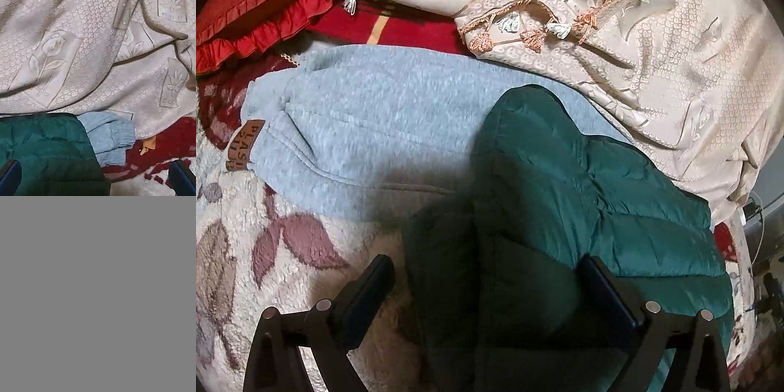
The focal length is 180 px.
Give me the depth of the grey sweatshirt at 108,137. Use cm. ~33.4 cm
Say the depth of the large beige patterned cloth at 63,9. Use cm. ~38.3 cm
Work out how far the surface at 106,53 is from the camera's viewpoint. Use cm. ~36.6 cm
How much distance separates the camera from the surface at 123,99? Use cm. ~40.5 cm
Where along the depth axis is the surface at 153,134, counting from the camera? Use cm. ~40.9 cm
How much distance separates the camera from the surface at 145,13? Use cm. ~42.2 cm
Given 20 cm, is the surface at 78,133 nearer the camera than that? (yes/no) No
